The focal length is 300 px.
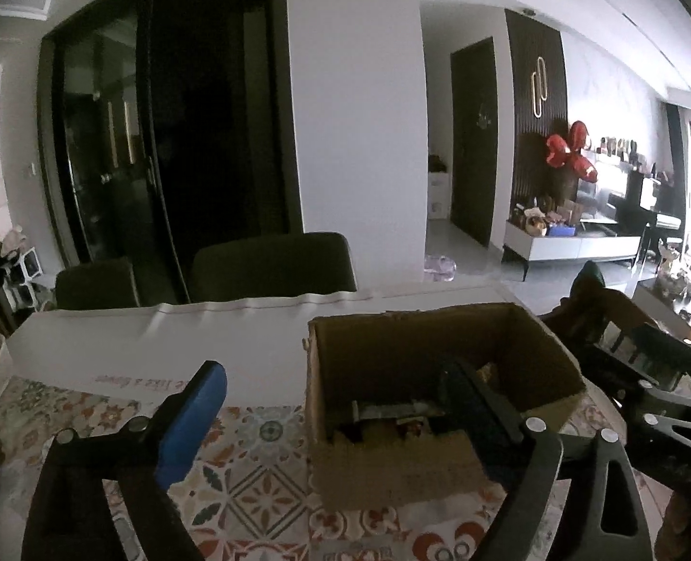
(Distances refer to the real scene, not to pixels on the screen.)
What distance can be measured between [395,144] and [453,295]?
0.882 metres

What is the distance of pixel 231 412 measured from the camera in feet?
1.158

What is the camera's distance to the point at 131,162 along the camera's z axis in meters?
1.156

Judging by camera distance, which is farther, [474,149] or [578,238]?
[474,149]

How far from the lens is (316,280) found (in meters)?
0.651

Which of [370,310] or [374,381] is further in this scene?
[370,310]

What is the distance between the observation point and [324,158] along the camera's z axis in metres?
1.200

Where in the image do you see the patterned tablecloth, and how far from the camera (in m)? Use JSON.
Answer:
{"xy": [262, 480], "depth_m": 0.266}

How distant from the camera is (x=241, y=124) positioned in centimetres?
122.7

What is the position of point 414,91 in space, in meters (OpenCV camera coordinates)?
(0.316, -0.840, 1.099)

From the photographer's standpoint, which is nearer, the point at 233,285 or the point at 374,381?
the point at 374,381

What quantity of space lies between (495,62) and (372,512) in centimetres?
296.3

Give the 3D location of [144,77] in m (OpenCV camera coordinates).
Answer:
(-0.987, -1.017, 0.946)

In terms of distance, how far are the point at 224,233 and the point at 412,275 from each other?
1.020m

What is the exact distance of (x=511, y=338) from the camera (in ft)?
0.987

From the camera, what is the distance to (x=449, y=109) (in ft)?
9.515

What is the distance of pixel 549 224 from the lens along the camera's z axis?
188.0 centimetres

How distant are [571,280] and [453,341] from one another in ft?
8.331
